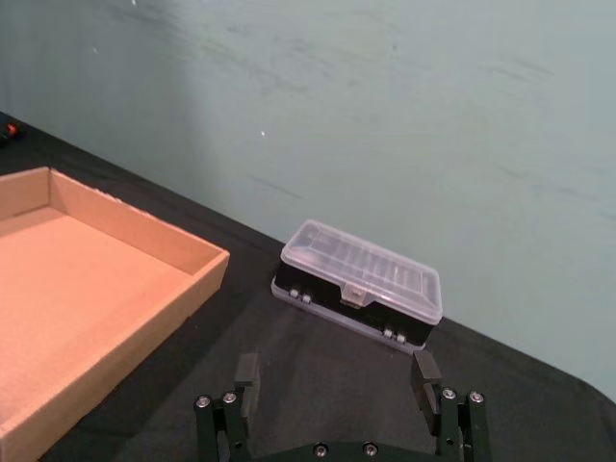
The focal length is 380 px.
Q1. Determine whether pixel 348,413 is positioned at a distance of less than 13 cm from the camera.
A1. No.

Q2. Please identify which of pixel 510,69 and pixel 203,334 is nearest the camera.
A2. Pixel 203,334, I think.

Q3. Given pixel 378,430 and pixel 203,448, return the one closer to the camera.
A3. Pixel 203,448, it seems.

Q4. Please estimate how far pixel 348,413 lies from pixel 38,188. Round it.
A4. roughly 34 cm

